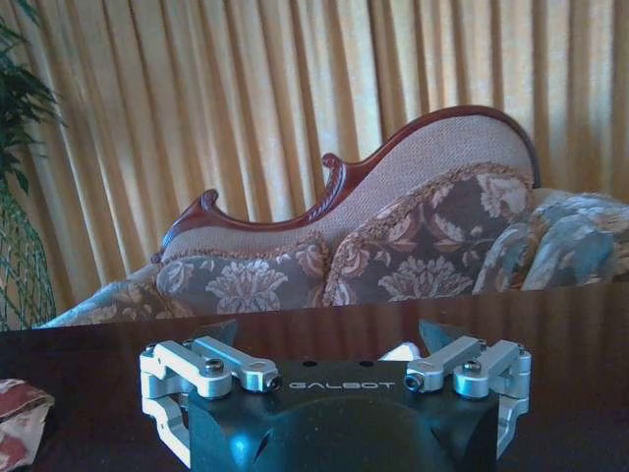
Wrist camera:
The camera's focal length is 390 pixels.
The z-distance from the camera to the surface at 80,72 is 2.19 meters.
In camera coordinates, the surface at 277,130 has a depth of 2.12 meters.
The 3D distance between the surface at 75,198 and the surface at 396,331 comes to 2.54 meters.
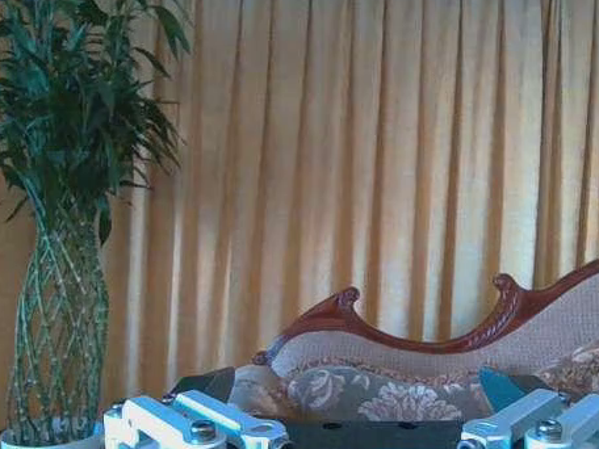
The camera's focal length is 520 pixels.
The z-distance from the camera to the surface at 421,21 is 2.41 meters.
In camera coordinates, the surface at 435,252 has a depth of 2.35 meters.
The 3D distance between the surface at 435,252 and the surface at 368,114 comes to 0.71 meters.
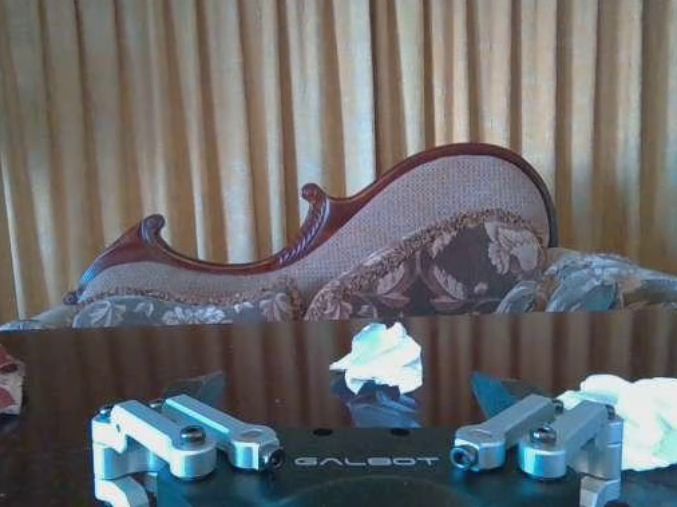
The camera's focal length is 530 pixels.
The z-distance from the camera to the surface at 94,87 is 2.26 meters.
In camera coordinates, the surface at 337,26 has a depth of 2.21 meters.
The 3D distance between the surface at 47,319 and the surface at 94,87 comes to 1.15 meters.
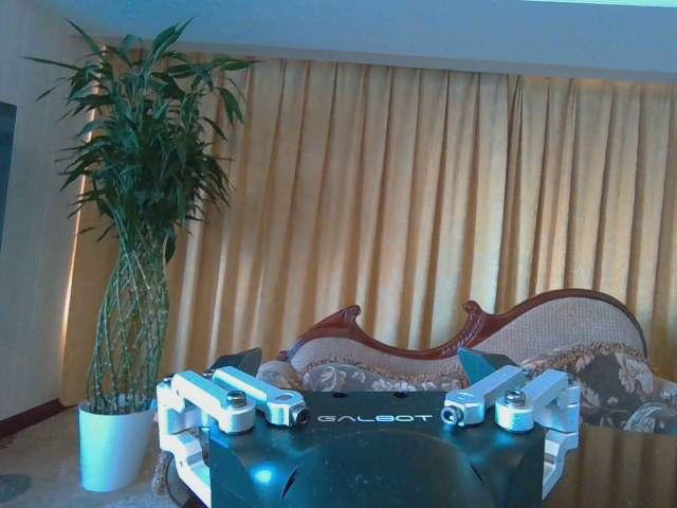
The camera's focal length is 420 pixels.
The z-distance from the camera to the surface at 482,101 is 2.53 meters.
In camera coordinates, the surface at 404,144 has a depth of 2.55 meters.
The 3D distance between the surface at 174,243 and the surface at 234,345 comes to 0.76 meters.
